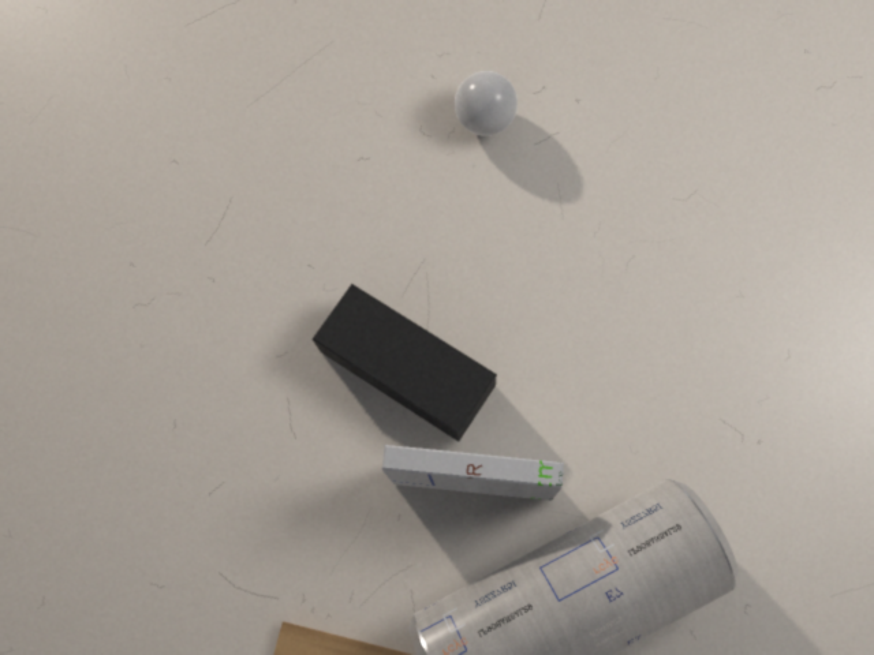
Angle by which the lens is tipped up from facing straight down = 16 degrees
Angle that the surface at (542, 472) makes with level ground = 0 degrees
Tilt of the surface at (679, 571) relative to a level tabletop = 17 degrees
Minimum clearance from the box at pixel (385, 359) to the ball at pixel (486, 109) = 103 millimeters
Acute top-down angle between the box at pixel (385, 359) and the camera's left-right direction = 33 degrees
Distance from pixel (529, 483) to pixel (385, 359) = 93 millimeters
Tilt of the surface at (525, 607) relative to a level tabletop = 18 degrees
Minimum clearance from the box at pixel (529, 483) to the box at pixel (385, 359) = 13 millimeters
